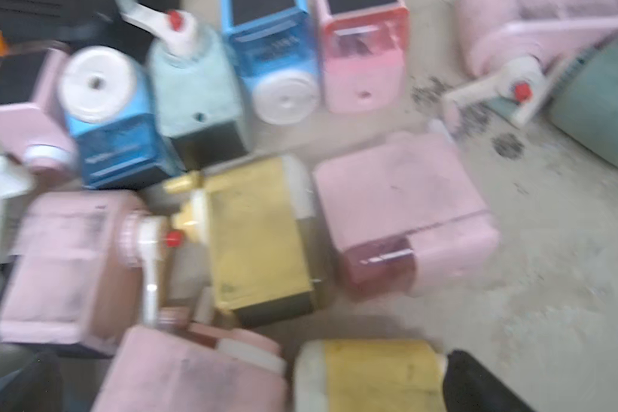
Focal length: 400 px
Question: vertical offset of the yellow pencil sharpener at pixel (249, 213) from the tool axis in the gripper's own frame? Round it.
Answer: down by 4 centimeters

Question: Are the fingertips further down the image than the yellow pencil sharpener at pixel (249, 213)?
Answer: yes

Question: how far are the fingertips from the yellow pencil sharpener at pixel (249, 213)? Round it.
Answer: 13 centimeters

